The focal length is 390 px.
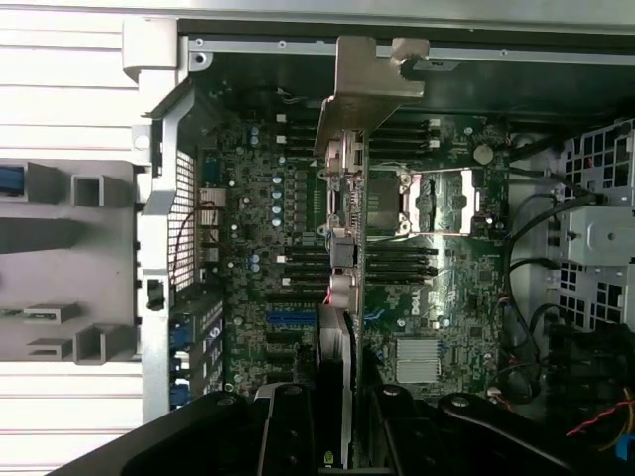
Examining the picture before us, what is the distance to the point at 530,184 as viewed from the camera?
1.328ft

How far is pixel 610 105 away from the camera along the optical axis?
35.3 cm

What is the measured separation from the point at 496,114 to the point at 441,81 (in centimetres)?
11.3

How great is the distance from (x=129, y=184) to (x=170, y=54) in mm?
201

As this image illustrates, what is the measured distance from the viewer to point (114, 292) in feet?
1.316

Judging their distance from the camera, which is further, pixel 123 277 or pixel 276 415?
pixel 123 277

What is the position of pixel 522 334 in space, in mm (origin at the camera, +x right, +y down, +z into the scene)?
(213, 96, 402)

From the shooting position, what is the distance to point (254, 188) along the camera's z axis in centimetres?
38.6

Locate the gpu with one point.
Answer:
[342, 248]

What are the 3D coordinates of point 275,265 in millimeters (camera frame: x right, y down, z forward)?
(-41, 23, 388)

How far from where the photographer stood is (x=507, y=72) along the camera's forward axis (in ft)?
0.868

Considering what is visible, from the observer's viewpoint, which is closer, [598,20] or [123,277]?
[598,20]

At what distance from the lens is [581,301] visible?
37.5cm

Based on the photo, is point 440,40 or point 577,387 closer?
point 440,40

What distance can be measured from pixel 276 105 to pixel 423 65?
0.152 metres

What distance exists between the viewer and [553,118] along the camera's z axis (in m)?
0.387

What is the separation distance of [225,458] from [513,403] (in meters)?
0.388

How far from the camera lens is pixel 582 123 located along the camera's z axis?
38.2cm
